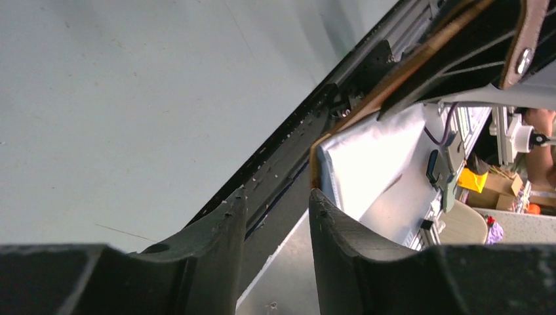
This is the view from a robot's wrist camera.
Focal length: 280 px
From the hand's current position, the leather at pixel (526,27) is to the right.
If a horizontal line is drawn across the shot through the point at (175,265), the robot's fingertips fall above it.
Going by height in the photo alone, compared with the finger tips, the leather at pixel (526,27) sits higher.
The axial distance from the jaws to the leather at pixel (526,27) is 2 centimeters.
